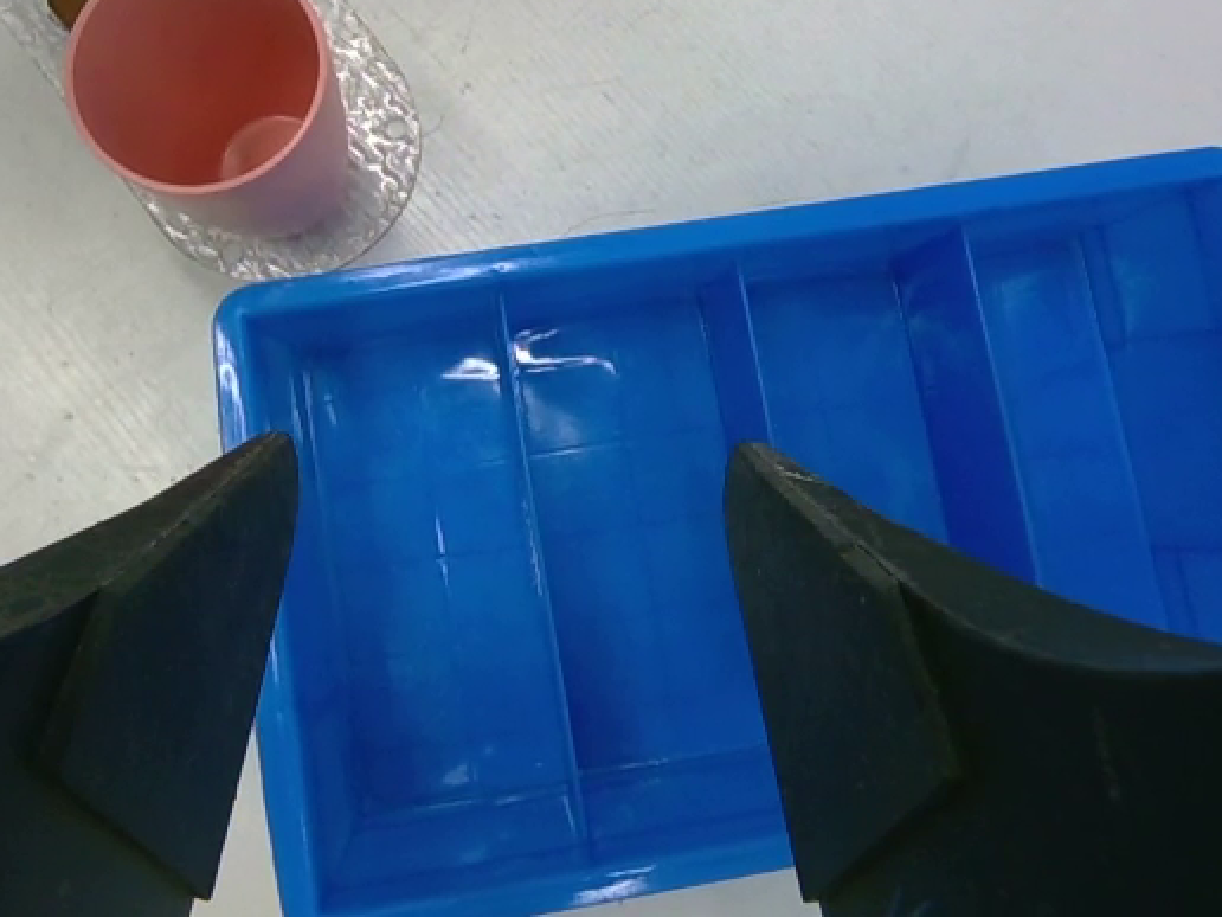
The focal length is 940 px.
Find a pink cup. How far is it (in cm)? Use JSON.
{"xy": [202, 77], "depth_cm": 33.5}
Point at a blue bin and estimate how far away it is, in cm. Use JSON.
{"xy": [1033, 361], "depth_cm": 38.0}
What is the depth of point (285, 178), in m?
0.286
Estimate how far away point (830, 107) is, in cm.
39.5
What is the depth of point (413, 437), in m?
0.367
